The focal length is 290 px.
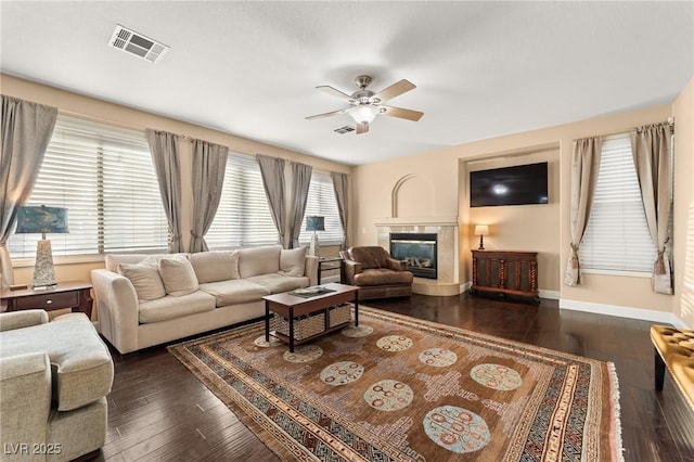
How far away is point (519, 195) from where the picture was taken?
514cm

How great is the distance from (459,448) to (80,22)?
3891mm

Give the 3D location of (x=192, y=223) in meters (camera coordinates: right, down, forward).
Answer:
(-2.31, -0.11, 4.30)

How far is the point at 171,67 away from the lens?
2775 mm

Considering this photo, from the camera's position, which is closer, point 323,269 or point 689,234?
point 689,234

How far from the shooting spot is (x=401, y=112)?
3.09 meters

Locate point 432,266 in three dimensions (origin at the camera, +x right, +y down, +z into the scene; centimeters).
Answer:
(173, 72, 584)

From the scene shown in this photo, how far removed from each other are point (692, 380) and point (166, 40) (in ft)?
13.9

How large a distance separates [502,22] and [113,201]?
4518mm

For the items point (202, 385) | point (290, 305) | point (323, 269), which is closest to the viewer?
point (202, 385)

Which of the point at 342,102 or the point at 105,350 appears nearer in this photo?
the point at 105,350

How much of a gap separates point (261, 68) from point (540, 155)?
4797 mm

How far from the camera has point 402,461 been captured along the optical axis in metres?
1.53

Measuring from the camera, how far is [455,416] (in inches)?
74.0

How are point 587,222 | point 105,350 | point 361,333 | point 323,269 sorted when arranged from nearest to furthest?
1. point 105,350
2. point 361,333
3. point 587,222
4. point 323,269

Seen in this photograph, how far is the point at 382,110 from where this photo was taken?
10.3 ft

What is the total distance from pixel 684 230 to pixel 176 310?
574 centimetres

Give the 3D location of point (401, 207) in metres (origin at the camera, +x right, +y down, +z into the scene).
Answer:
(1.25, -0.53, 6.54)

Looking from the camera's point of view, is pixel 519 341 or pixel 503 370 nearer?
pixel 503 370

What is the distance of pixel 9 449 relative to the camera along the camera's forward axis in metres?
1.27

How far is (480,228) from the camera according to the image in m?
5.42

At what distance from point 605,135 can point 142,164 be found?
21.2 feet

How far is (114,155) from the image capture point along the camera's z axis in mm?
3637
